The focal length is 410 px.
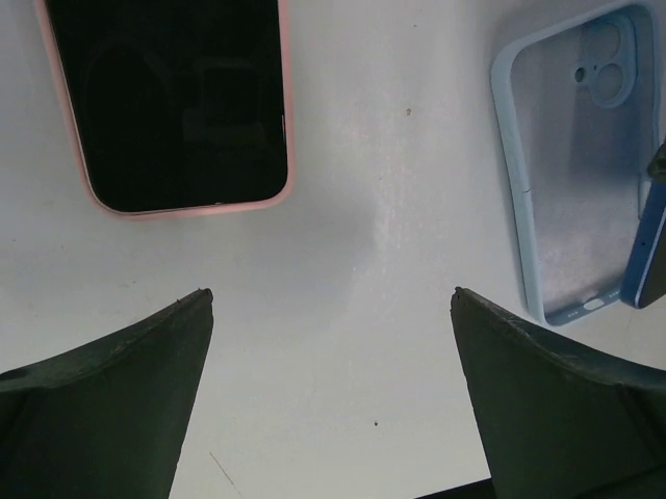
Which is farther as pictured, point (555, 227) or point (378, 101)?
point (555, 227)

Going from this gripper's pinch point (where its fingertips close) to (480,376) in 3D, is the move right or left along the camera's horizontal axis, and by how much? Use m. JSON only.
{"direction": "right", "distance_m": 0.045}

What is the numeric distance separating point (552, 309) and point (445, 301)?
0.071 m

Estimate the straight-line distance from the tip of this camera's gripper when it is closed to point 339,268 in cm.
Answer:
4.0

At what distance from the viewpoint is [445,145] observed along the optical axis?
0.180 m

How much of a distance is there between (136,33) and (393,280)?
142mm

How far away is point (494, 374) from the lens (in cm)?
11.0

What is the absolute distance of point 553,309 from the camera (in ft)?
0.761

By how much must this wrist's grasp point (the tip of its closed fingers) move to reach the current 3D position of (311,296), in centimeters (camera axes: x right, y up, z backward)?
(-1.0, -0.3, -4.0)

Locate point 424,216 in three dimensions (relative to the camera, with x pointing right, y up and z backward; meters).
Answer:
(0.041, 0.017, -0.190)

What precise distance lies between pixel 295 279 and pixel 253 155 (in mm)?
60

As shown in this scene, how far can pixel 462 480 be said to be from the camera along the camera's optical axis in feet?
0.866

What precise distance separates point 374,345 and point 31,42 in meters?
0.183

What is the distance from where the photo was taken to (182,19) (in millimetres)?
130

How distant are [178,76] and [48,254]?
8.5cm

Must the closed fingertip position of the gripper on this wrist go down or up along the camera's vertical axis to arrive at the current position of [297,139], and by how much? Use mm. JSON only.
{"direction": "up", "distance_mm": 63}

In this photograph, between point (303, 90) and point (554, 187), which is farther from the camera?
point (554, 187)

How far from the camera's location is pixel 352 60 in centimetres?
15.8

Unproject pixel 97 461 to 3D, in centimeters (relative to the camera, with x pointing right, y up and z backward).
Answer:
(-4.6, -4.0, -7.7)

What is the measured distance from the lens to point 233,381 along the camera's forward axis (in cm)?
19.4

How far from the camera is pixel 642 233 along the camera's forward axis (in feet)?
0.525

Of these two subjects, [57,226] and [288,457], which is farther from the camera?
[288,457]

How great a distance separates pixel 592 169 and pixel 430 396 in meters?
0.148

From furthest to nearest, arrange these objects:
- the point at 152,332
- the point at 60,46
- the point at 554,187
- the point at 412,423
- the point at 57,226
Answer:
the point at 412,423 → the point at 554,187 → the point at 57,226 → the point at 60,46 → the point at 152,332

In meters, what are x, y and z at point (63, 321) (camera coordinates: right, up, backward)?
(-0.111, -0.028, -0.164)

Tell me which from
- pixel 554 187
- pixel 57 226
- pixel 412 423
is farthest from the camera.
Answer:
pixel 412 423

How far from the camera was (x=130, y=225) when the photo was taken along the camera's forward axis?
0.158 meters
